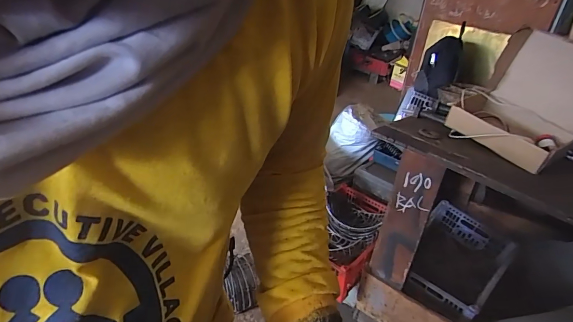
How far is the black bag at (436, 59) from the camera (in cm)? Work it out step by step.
Edge pixels: (463, 21), (435, 98)
Physical size ≈ 36.4 cm
Apparent size = √((463 - 435)² + (98 - 21)²) = 82 px
Focal length ≈ 350 px
Distance = focal length × physical size / apparent size = 350 × 36.4 / 82 = 155.4 cm
